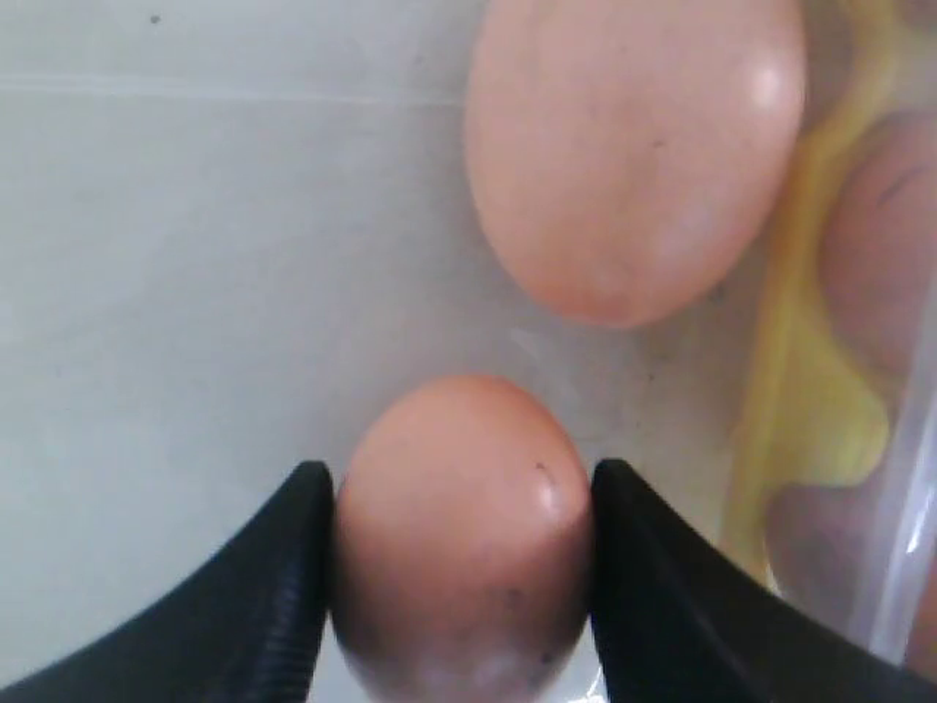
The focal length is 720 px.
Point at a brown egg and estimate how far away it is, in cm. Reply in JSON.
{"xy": [463, 513], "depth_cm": 9.4}
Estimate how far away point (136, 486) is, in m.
0.129
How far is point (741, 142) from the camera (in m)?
0.098
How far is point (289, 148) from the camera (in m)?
0.117
